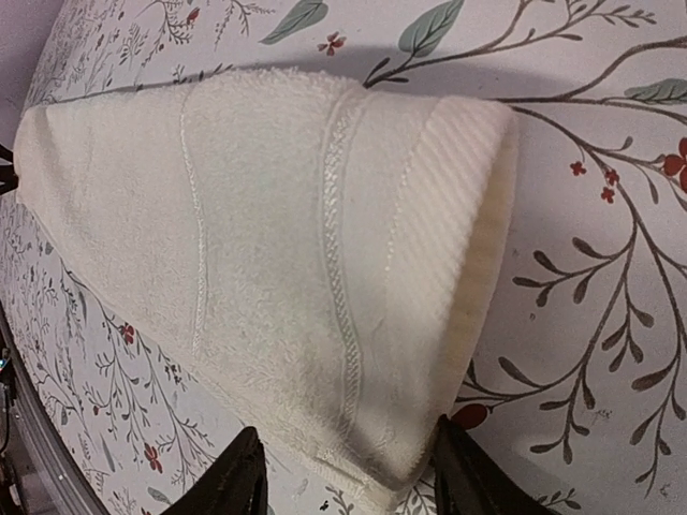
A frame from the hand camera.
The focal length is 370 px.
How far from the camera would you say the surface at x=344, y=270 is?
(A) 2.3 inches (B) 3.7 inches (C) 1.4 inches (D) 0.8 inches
(B)
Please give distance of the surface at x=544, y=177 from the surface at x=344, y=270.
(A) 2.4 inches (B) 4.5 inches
(A)
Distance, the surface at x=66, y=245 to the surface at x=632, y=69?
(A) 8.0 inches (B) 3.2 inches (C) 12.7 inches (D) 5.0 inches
(C)
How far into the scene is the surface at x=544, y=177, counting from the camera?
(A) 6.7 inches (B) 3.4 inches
(B)
